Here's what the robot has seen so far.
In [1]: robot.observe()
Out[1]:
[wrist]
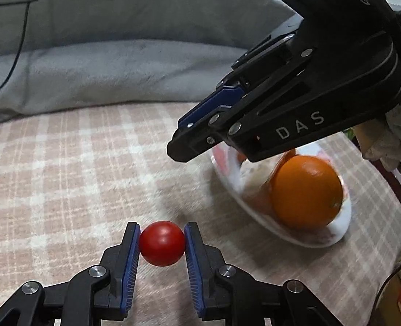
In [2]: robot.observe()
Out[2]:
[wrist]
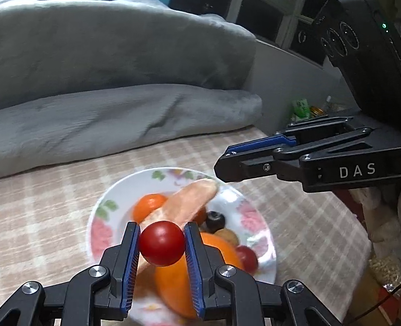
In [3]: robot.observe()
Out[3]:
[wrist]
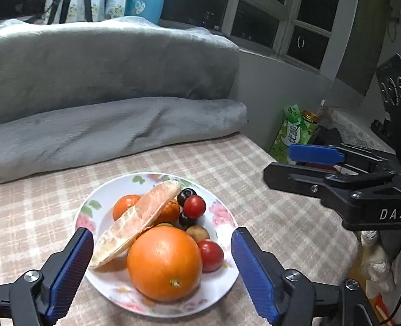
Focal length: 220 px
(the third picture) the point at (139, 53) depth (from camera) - 31.7 centimeters
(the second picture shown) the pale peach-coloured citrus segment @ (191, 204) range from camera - 16.8 centimeters
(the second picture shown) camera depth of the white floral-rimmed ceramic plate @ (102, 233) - 17.0 centimeters
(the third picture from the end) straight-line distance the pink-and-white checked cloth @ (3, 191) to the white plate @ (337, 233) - 30.1 centimeters
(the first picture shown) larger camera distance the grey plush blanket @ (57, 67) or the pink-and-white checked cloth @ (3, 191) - the grey plush blanket
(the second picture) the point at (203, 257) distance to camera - 8.9 centimeters
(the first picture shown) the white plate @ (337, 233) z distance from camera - 17.5 centimeters
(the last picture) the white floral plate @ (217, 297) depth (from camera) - 17.5 centimeters
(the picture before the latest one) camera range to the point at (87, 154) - 26.1 centimeters
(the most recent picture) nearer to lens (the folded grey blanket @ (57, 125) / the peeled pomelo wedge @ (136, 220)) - the peeled pomelo wedge
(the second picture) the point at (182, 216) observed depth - 16.2 centimeters
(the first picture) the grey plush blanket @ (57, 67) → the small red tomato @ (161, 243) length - 21.9 centimeters
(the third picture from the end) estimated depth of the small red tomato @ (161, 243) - 10.4 centimeters
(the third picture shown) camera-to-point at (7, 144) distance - 21.3 centimeters
